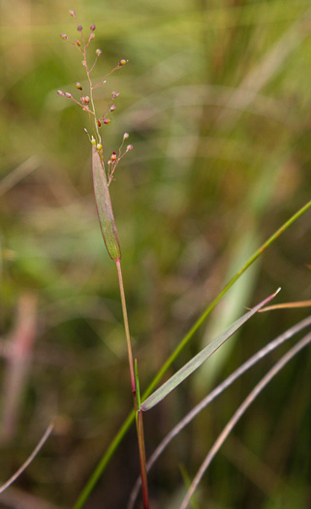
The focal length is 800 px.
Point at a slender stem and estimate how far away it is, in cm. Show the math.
Position in the image: (135, 392)
Opposite edges: (119, 260), (148, 508)
Size in the image = sqrt((148 - 119)^2 + (508 - 260)^2) = 250 px
Physical size: about 6.7 cm
Distance from the camera = focal length * physical size / size in the image = 800 * 6.7 / 250 = 21.4 cm
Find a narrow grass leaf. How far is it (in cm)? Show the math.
Position in the image: (200, 358)
Opposite edges: (141, 409), (279, 289)
Size in the image = sqrt((279 - 141)^2 + (409 - 289)^2) = 183 px
Physical size: about 4.7 cm
Distance from the camera = focal length * physical size / size in the image = 800 * 4.7 / 183 = 20.5 cm
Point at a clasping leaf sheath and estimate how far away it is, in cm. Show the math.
Position in the image: (105, 206)
Opposite edges: (93, 145), (114, 259)
Size in the image = sqrt((114 - 93)^2 + (259 - 145)^2) = 116 px
Physical size: about 2.9 cm
Distance from the camera = focal length * physical size / size in the image = 800 * 2.9 / 116 = 20.0 cm
